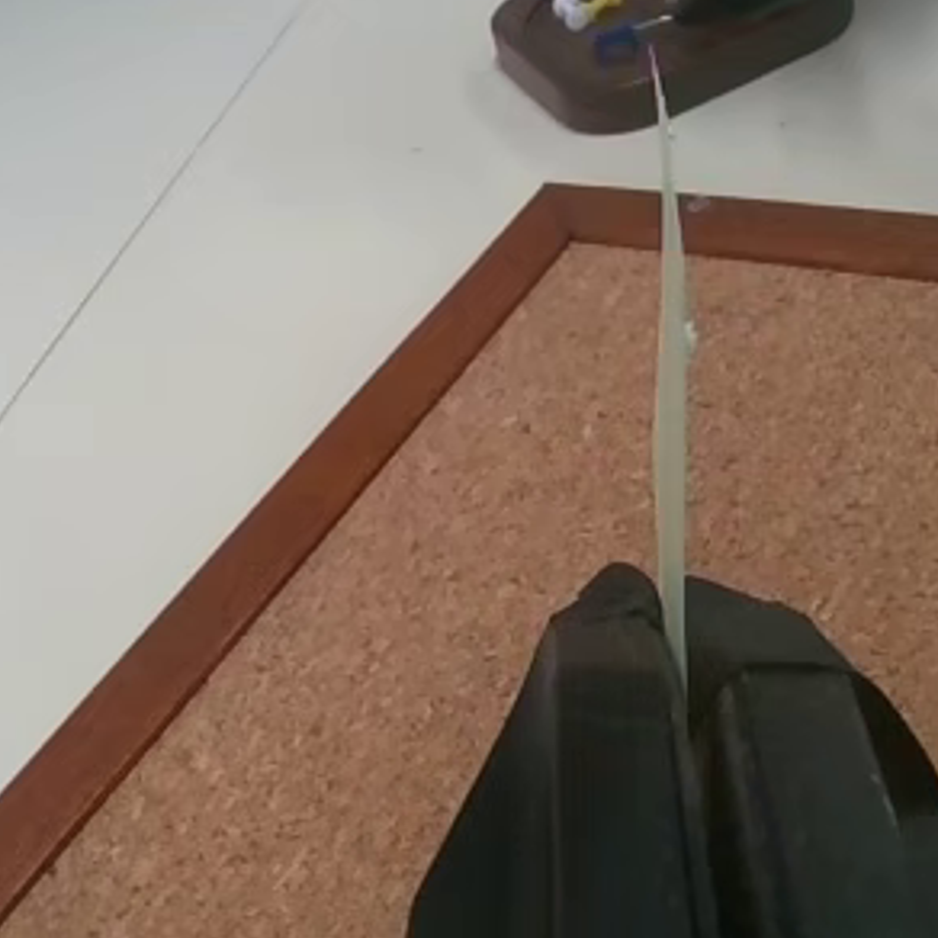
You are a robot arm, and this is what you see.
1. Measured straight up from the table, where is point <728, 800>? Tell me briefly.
Point <728, 800> is 3.8 inches above the table.
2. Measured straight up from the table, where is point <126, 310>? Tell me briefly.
Point <126, 310> is 0.0 inches above the table.
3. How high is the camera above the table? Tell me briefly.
The camera is 6.2 inches above the table.
